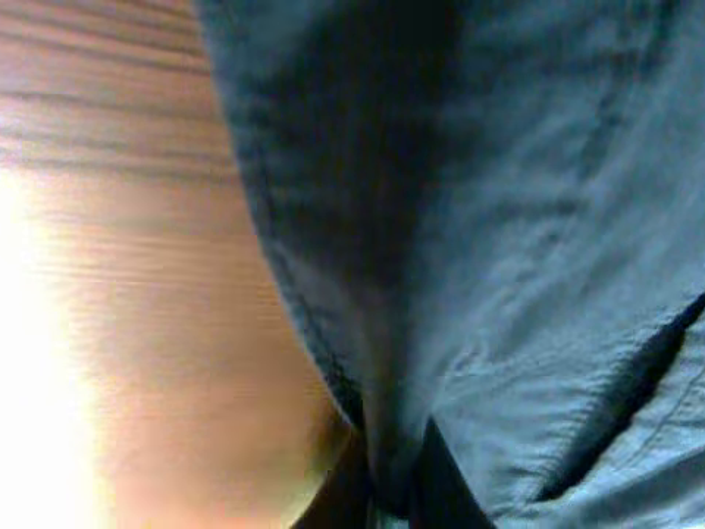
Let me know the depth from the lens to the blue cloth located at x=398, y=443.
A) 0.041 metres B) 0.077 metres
B
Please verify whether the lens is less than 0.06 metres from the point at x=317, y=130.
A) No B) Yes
A
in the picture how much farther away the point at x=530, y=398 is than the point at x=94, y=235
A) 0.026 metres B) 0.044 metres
B
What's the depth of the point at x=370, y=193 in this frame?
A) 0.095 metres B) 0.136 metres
A
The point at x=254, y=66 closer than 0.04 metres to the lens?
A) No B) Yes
A
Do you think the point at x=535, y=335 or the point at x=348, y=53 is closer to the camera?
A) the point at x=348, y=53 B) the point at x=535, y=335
A
